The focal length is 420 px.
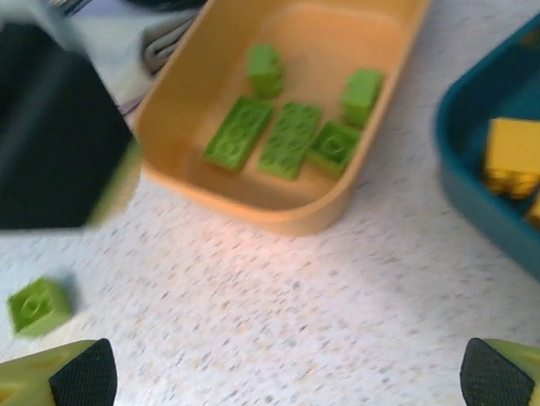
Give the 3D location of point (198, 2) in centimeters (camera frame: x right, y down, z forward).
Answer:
(-7.0, -19.7, 41.1)

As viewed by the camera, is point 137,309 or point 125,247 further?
point 125,247

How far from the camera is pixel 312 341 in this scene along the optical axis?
268 mm

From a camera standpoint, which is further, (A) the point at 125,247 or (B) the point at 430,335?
(A) the point at 125,247

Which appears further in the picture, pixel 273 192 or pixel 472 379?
pixel 273 192

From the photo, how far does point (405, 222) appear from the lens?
0.944ft

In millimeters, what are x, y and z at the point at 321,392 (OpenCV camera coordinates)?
(32, 117, 254)

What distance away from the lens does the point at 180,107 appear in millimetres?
327

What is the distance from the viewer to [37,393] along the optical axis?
67 millimetres

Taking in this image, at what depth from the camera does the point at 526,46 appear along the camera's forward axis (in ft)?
0.88

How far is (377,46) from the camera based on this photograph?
35.3 cm

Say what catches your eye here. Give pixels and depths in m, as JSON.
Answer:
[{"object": "orange bin", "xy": [290, 138], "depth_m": 0.322}]

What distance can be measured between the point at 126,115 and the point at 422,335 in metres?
0.31

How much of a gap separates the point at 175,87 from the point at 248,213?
13.3 cm

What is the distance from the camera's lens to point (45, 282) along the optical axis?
306 millimetres

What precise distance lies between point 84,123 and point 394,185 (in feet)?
0.75

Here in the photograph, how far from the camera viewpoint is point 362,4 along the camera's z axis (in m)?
0.36

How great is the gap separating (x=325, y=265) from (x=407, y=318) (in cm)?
6.4
